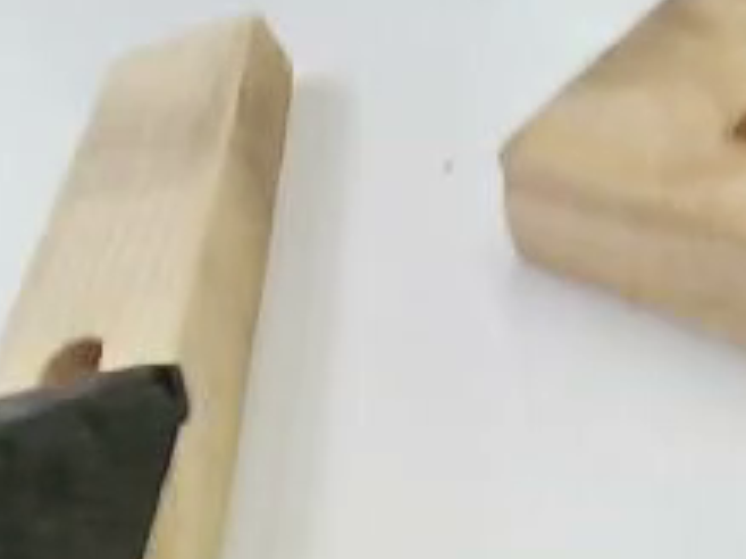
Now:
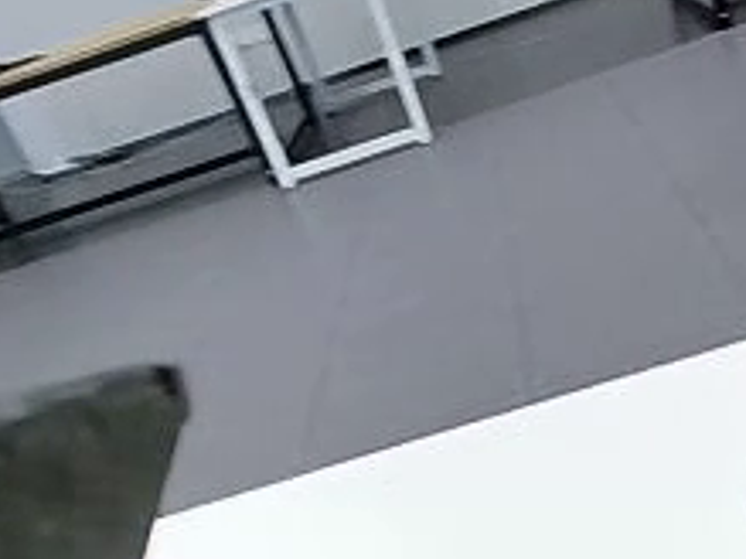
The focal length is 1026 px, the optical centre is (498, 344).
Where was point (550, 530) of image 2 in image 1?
out of view
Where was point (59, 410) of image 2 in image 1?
on the gripper
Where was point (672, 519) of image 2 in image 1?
out of view
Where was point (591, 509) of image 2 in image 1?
out of view
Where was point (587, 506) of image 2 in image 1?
out of view
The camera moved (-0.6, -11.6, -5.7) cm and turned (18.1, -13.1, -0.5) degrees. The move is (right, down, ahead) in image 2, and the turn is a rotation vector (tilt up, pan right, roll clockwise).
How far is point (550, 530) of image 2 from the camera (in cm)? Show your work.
Match in image 1: out of view, so can't triangulate
Estimated depth: about 43.3 cm
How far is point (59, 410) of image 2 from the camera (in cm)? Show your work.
Match in image 1: it moves with the camera, so can't triangulate
Estimated depth: about 7.8 cm
